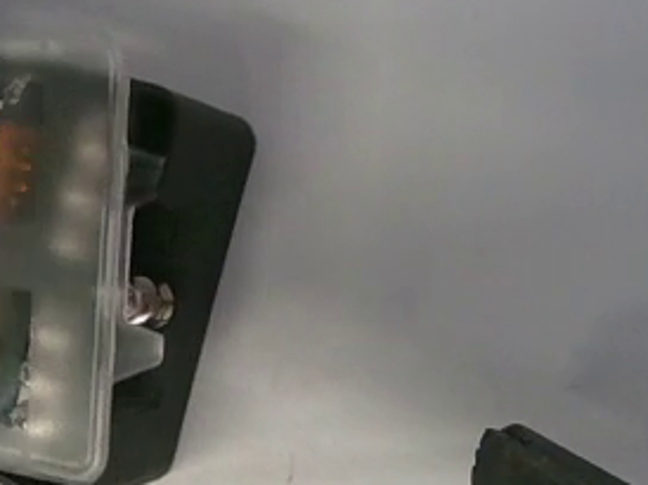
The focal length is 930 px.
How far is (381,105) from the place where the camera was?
0.624ft

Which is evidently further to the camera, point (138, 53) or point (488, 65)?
point (138, 53)

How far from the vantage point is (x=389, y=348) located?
0.615 ft

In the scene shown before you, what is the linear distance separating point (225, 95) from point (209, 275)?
0.039 m

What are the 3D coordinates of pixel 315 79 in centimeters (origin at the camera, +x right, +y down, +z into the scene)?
(-0.2, -3.3, 19.6)

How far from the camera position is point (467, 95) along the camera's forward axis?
0.184 meters

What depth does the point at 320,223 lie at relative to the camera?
19.4 centimetres

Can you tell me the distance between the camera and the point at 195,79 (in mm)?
207

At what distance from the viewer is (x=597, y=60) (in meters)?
0.175

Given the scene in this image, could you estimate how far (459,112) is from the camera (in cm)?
18.4

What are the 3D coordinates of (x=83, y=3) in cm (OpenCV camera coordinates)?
(-5.7, -5.6, 21.9)

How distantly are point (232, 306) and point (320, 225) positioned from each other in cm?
2.6

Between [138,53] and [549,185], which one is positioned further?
[138,53]

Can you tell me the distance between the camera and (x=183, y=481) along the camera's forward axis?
0.669 feet

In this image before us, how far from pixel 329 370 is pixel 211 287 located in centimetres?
3.1

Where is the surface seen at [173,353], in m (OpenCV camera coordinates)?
(-0.032, 0.023, 0.193)

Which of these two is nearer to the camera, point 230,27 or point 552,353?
point 552,353

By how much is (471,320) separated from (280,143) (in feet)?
0.179

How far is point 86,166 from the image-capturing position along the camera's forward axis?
168 mm

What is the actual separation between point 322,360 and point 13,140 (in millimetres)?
75

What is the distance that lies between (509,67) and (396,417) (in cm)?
7.1
